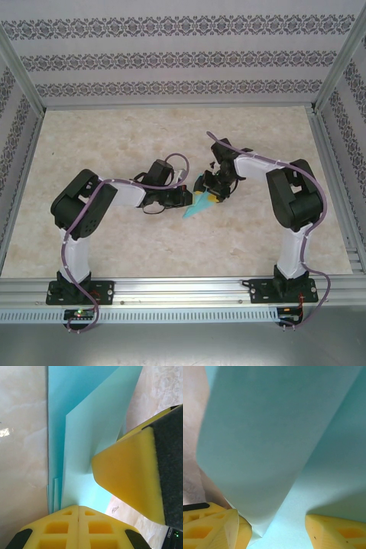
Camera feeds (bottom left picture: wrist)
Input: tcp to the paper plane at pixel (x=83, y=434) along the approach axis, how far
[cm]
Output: About 1.9 cm along the axis.
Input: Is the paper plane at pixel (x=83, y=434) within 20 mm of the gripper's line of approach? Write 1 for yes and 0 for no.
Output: 0
